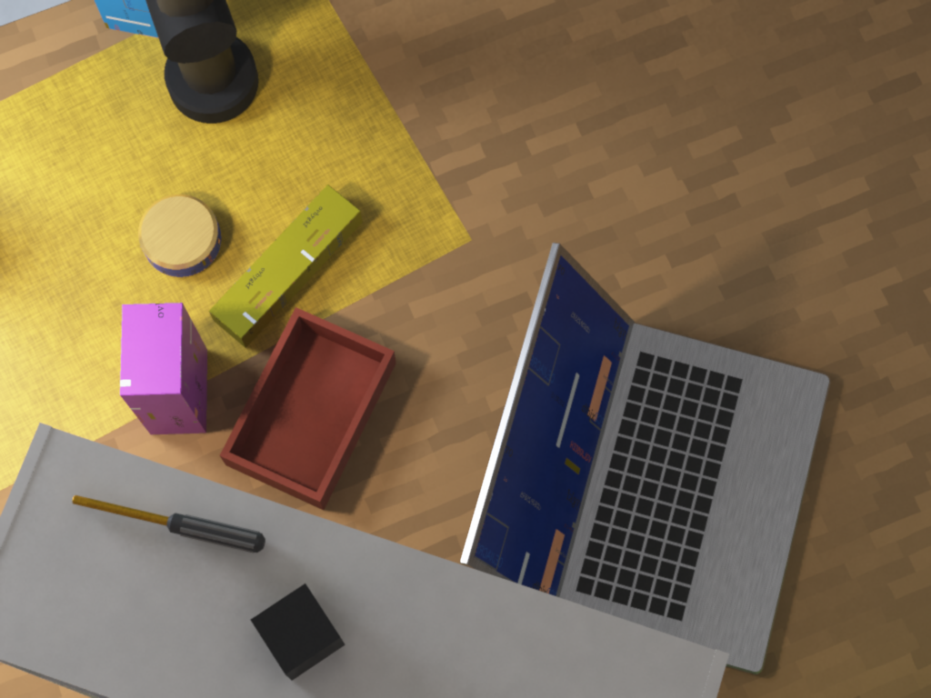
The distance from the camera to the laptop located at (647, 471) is 1.77 m.
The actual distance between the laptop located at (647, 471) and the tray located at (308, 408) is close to 0.36 m.
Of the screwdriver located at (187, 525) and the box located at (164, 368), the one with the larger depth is the box.
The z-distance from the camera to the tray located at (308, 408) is 1.80 m.
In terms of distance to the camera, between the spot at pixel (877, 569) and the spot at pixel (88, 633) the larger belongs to the spot at pixel (877, 569).
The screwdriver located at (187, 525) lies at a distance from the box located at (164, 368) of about 0.56 m.
